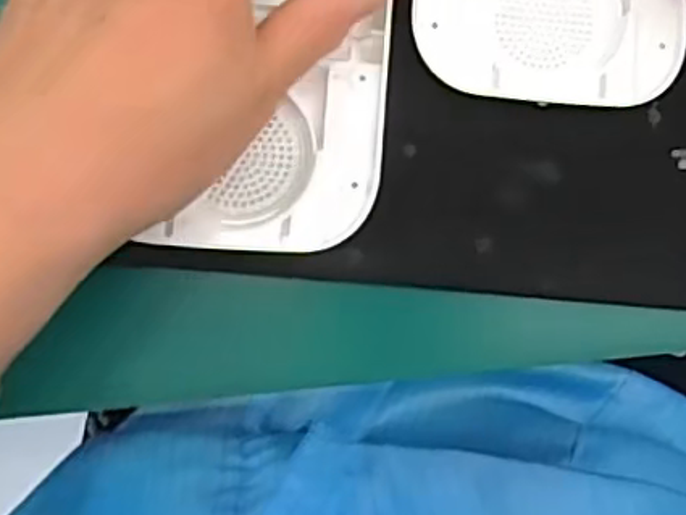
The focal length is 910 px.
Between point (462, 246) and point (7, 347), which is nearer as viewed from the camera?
point (7, 347)

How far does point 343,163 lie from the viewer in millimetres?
304

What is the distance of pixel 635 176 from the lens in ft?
1.057

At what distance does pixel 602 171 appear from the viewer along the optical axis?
32.3 cm

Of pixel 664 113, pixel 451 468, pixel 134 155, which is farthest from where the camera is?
pixel 664 113

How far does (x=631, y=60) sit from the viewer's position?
0.305 meters

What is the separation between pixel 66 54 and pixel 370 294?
25.1 cm

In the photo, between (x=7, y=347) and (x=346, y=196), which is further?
(x=346, y=196)

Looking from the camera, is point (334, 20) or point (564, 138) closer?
point (334, 20)

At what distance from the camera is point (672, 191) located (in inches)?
12.63

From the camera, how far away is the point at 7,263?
0.245 m

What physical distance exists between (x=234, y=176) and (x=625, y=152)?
0.139m

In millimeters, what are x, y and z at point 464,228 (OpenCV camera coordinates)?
(43, -11, 321)

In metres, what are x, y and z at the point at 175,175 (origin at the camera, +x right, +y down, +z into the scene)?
(-0.045, -0.023, 0.254)

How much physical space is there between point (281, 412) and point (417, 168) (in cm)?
12.3

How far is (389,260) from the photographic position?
1.046 ft

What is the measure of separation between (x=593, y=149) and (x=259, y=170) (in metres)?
0.119

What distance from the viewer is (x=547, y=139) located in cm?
32.0

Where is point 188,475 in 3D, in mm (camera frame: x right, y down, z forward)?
(-42, 60, 270)

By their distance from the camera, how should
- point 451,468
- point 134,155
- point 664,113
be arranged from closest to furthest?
point 134,155 → point 451,468 → point 664,113

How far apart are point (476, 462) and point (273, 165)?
0.387ft

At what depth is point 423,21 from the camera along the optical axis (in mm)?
302
